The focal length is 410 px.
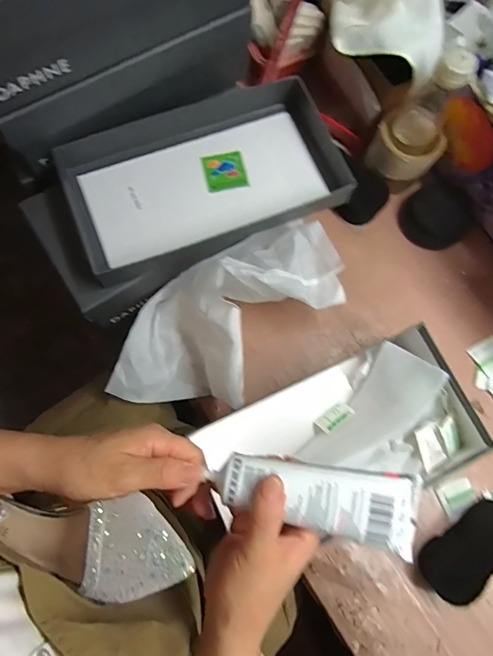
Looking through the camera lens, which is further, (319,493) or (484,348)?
(484,348)

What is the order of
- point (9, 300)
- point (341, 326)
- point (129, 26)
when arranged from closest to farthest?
point (129, 26), point (341, 326), point (9, 300)

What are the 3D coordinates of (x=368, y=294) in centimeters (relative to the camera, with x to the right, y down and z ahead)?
(17.0, -4.7, 57.6)

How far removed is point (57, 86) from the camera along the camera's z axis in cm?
40.7

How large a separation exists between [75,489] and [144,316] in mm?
243

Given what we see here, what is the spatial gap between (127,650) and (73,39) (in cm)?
48.9

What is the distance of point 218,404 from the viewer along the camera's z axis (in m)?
0.54

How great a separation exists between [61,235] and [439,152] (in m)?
0.49

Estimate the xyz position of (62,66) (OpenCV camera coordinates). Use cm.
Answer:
(-17.5, -24.9, 39.2)

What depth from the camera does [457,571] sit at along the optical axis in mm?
466

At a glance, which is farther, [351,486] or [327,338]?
[327,338]

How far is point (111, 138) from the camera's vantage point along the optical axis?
482 mm

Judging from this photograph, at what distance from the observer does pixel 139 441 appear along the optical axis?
0.31 meters

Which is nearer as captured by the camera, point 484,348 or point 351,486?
point 351,486

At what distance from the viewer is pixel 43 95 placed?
1.330ft

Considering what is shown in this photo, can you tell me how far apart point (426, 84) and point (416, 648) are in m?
0.66

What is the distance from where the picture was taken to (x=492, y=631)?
0.47 metres

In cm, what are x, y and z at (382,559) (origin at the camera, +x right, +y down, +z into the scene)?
(16.1, 27.6, 49.0)

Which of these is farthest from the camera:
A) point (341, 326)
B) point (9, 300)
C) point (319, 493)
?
point (9, 300)

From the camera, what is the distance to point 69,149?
0.47 m

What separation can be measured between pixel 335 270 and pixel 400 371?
0.14 metres

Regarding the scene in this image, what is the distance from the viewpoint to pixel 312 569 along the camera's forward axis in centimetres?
48.1

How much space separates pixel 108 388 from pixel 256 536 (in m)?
0.29
